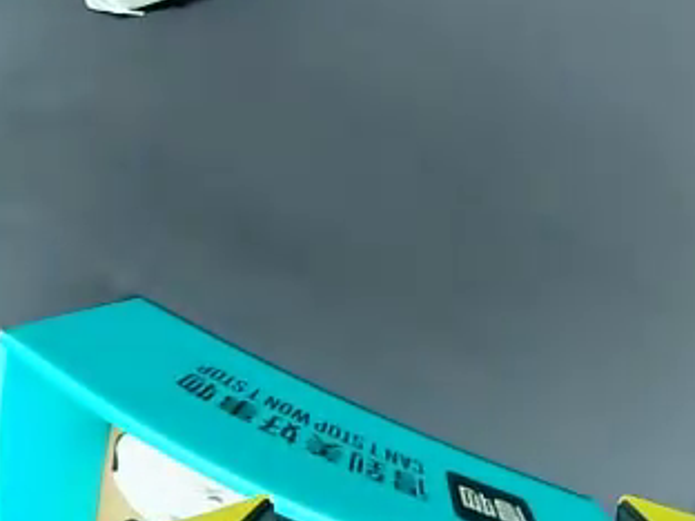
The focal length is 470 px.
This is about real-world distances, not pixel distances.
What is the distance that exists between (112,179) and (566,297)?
1.091ft

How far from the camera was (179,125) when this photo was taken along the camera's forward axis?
0.310 metres

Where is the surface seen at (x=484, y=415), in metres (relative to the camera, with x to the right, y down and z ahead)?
(0.089, 0.103, 0.291)

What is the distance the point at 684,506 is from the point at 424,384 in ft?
0.828

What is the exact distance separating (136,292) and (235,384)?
0.389 feet

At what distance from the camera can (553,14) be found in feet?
0.924

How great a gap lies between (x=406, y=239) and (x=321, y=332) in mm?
80

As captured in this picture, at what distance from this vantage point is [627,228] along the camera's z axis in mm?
279

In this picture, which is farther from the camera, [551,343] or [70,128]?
[70,128]

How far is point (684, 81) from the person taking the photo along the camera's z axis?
0.889ft

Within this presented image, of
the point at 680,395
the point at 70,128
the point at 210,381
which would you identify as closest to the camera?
the point at 210,381

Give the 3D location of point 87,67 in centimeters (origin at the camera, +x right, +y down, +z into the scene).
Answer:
(-21.8, -16.0, 32.0)

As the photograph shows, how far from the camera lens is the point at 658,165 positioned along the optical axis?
0.902 ft

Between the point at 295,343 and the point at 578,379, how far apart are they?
0.631 feet

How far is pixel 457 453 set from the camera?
284 millimetres

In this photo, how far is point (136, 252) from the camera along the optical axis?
12.39 inches

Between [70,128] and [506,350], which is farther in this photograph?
[70,128]

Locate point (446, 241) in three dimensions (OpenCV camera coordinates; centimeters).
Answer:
(6.2, -1.2, 29.2)

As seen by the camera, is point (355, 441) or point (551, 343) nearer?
point (355, 441)

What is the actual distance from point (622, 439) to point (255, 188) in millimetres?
313

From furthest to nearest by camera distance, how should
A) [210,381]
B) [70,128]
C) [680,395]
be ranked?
[70,128] → [680,395] → [210,381]

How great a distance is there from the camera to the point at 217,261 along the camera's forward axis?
1.011 feet

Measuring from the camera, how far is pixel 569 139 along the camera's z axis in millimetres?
282
